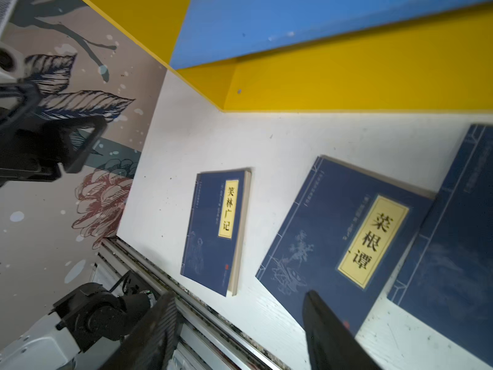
**Question:** If the navy book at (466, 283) were knocked straight sideways toward the farther of the photo's left and right edges, which edge would it head for, right or left?
(a) left (b) right
**Answer:** (a)

**Question:** Suppose a robot must pull the navy book, not push it, so it lines up with the image centre. Which side of the navy book should the gripper hold, right or left?
(a) left (b) right
**Answer:** (a)

